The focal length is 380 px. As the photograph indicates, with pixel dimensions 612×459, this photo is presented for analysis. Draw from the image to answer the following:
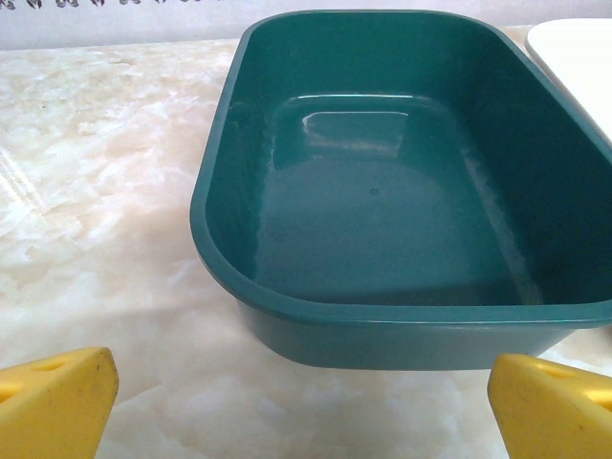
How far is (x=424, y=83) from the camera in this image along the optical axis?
0.933 feet

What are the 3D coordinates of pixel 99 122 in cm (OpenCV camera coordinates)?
(-15.6, -8.6, 29.1)

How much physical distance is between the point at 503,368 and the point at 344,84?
25.1 centimetres

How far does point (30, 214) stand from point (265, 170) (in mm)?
144

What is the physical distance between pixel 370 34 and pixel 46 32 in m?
0.336

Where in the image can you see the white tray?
(579,53)

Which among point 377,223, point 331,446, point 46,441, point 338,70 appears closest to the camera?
point 46,441

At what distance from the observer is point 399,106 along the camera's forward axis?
0.290m

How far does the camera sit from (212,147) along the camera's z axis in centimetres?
15.5

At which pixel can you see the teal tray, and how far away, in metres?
(382,220), 0.213 metres

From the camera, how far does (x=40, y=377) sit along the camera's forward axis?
0.243 ft

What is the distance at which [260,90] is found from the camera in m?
0.253

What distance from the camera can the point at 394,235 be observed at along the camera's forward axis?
20.6 cm

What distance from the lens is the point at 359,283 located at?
0.185 m

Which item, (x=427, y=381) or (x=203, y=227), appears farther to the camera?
(x=427, y=381)

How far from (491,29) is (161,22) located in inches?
12.58

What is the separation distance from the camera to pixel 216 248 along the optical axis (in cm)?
11.9

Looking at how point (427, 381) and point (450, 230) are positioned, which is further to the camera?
point (450, 230)

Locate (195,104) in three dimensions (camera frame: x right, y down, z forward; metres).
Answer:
(-0.085, -0.105, 0.307)
